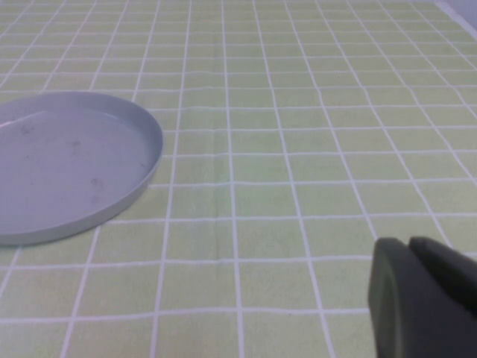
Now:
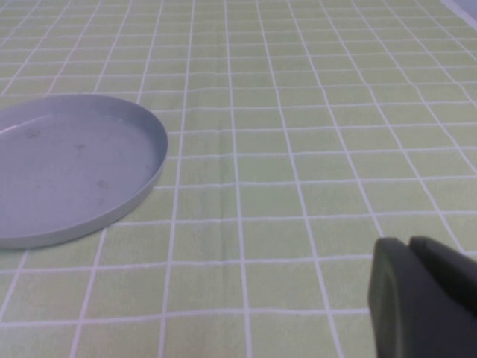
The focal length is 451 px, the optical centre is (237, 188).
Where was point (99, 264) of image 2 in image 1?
[92, 261]
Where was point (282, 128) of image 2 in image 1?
[277, 128]
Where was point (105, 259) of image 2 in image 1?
[98, 256]
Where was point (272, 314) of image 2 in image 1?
[265, 313]
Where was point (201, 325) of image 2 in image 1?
[194, 324]
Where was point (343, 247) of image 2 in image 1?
[337, 247]
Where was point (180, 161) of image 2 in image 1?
[175, 160]
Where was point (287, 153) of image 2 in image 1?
[282, 153]
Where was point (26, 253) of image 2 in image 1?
[19, 250]
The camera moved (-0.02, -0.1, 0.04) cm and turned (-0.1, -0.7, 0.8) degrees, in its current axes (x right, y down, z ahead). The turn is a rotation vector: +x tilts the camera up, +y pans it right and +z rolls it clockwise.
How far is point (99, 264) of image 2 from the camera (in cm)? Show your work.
Same point in image 1: (92, 261)
Lens distortion: small
Without the rotation = (92, 261) rotated by (0.1, 0.7, -0.8) degrees = (99, 262)
Disparity in y = 262 - 264 = -2 px, too small to triangulate
Depth: about 31.1 cm
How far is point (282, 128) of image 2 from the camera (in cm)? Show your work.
Same point in image 1: (277, 128)
Lens distortion: small
Without the rotation = (277, 128) rotated by (0.1, 0.7, -0.8) degrees = (282, 127)
Disparity in y = 127 - 128 = -1 px, too small to triangulate
Depth: about 44.5 cm
